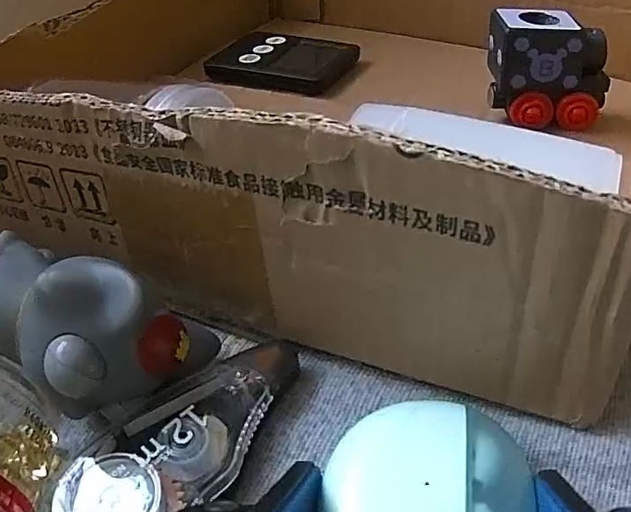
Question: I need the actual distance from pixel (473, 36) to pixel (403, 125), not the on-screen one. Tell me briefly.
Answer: About 20.2 cm apart.

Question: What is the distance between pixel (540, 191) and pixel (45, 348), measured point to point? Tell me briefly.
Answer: approx 12.7 cm

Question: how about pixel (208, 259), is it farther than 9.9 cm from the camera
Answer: yes

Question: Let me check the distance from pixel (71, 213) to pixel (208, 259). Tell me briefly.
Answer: Best guess: 5.7 cm.

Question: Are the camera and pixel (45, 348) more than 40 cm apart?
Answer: no

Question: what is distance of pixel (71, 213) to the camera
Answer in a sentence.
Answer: The depth is 20.8 cm.

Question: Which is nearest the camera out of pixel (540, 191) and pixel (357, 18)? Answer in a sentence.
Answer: Pixel (540, 191) is closer.

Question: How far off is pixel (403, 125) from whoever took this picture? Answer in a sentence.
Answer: It's about 18.9 cm away.

